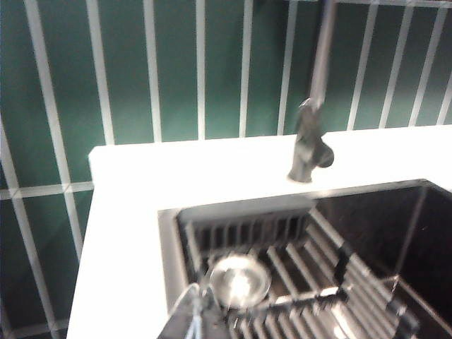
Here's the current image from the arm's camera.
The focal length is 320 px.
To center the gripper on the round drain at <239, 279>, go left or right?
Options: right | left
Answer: right
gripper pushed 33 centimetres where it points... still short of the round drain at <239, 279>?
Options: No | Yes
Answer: No
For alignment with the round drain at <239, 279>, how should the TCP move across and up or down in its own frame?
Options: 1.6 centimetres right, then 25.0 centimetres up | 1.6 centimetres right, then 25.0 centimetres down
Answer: 1.6 centimetres right, then 25.0 centimetres down
